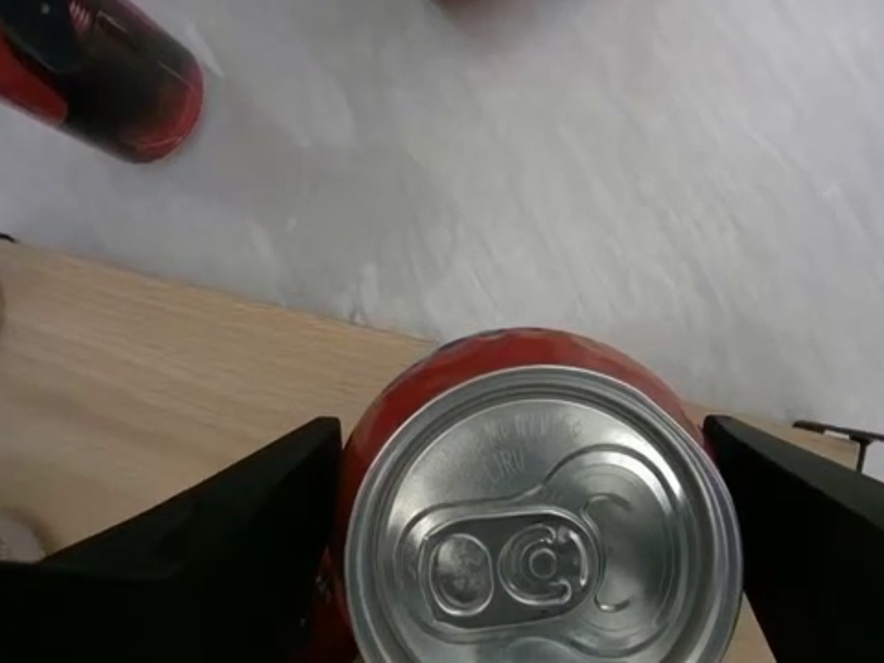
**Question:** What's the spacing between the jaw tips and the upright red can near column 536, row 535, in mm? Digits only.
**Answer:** 30

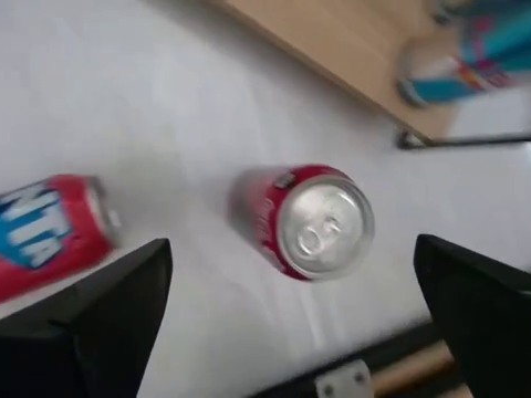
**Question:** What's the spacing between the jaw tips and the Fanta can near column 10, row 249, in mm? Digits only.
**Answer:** 176

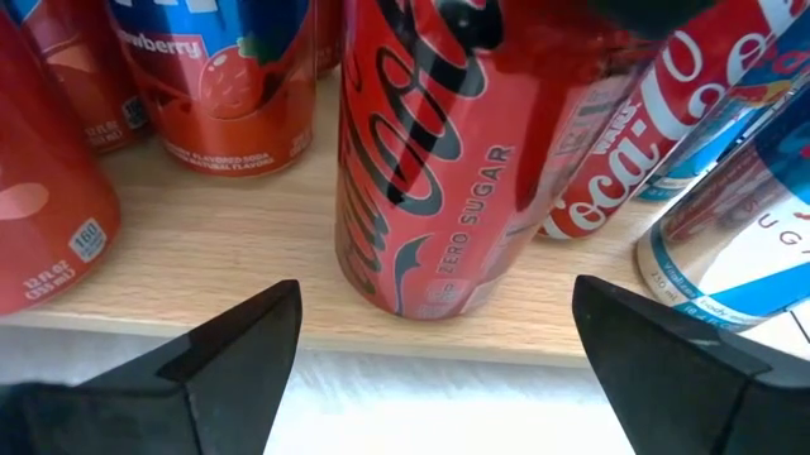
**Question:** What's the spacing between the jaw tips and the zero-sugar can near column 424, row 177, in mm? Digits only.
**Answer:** 35

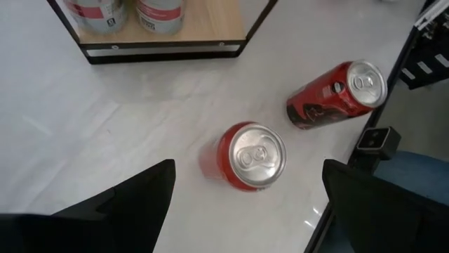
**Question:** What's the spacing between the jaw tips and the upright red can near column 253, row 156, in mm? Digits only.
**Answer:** 82

